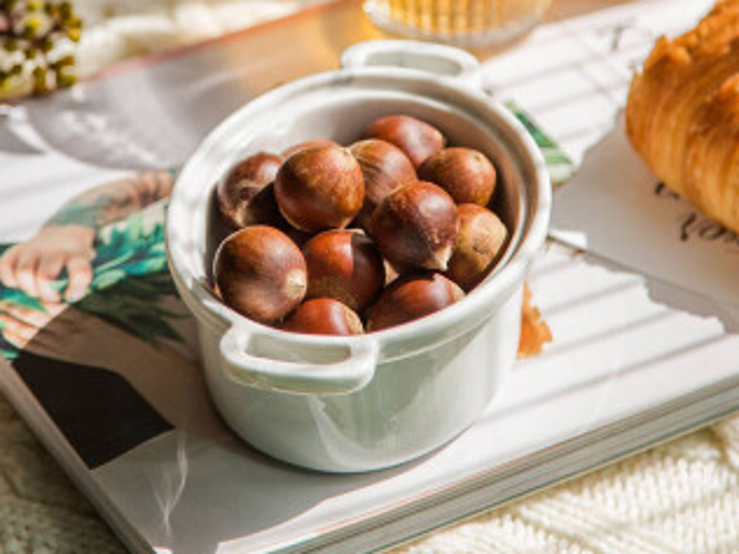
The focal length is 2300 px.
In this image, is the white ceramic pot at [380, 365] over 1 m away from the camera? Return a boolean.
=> false
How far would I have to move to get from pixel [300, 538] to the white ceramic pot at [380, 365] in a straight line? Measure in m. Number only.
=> 0.053
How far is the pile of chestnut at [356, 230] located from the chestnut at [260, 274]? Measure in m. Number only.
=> 0.036
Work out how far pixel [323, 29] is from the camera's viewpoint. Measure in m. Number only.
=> 0.783
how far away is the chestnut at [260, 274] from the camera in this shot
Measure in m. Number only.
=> 0.595
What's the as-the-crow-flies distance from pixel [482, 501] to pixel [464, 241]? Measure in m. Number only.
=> 0.077
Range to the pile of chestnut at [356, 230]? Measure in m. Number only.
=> 0.619
